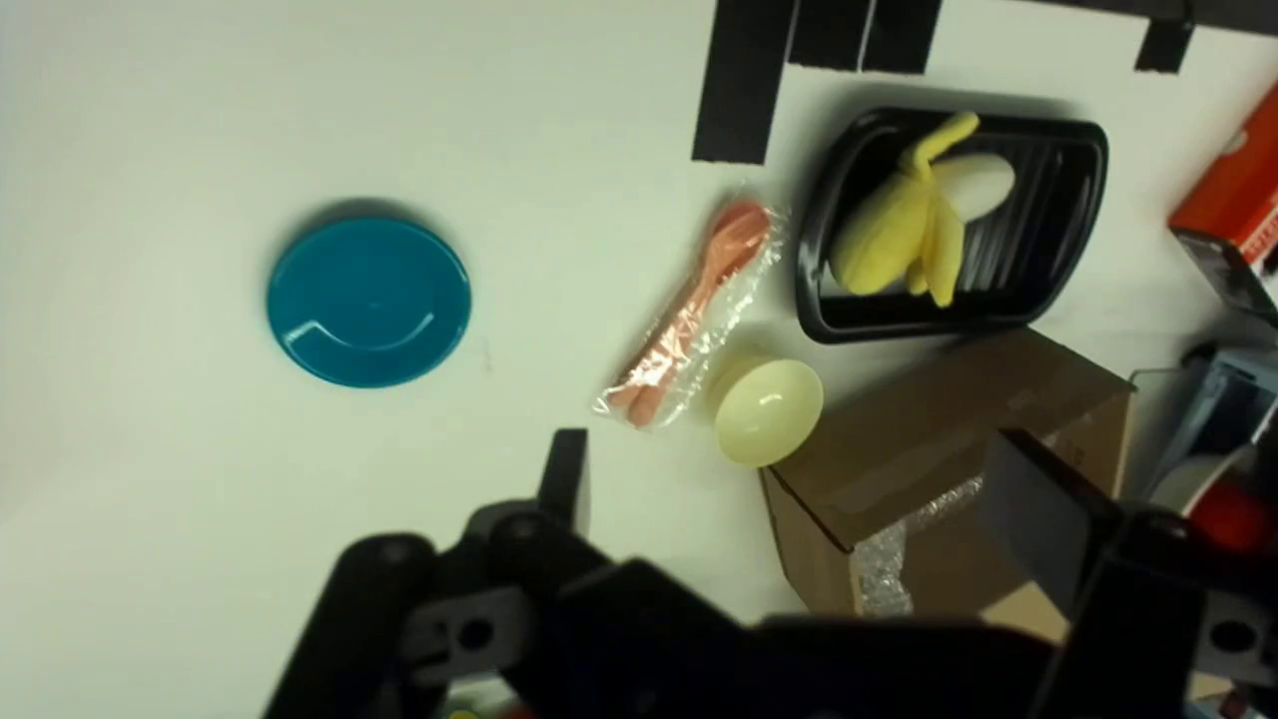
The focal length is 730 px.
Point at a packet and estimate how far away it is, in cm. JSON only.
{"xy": [689, 319], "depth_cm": 46.4}
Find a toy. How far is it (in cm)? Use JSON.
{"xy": [892, 238], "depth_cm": 44.4}
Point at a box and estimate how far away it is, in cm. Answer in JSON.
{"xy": [929, 440], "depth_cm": 50.2}
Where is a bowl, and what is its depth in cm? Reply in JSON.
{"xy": [769, 412], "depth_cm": 51.5}
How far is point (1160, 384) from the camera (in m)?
0.721
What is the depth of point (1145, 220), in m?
0.601
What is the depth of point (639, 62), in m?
0.389
